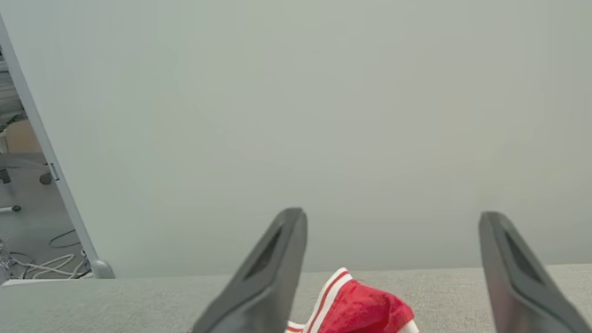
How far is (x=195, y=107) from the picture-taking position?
2.470 feet

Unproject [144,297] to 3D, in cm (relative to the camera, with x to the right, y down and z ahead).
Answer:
(-17.3, 15.3, 53.8)

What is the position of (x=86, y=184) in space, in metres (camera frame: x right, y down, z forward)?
(-0.395, 0.036, 0.911)

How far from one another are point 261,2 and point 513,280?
0.631m

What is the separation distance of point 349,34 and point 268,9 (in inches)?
4.93

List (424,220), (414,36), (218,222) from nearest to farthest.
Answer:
(414,36)
(424,220)
(218,222)

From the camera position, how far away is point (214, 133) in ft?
2.482

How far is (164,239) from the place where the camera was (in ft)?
2.915

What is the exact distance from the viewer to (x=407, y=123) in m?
0.626

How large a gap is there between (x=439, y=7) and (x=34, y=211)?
2.319 meters

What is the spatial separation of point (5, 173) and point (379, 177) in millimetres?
2967

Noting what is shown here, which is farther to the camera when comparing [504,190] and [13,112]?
[13,112]

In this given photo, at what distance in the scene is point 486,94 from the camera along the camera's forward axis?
0.568m

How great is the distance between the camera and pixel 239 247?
823 mm

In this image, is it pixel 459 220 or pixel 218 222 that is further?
pixel 218 222

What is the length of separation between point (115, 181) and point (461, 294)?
2.257ft

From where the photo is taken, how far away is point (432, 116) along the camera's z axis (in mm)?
607

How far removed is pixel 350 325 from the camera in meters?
0.269

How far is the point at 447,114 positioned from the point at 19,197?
2.649 metres

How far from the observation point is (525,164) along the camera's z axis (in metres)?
0.579

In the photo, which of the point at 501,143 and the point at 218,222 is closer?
the point at 501,143

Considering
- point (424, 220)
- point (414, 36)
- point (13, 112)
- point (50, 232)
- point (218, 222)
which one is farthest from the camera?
point (13, 112)

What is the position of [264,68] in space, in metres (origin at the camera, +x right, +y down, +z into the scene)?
(-0.044, -0.148, 0.682)
